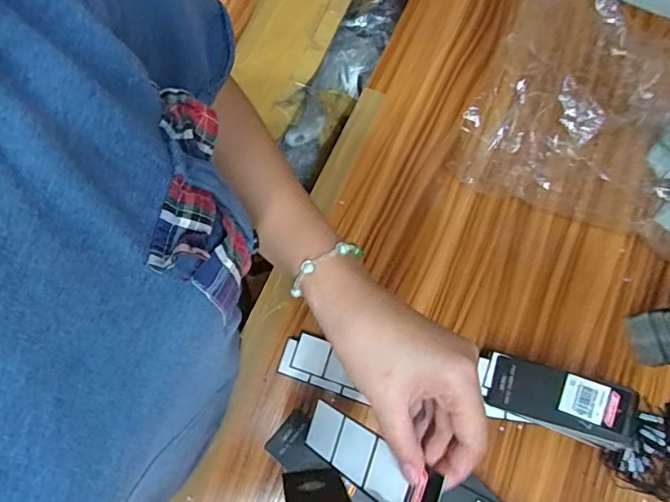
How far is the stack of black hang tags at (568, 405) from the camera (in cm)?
46.0
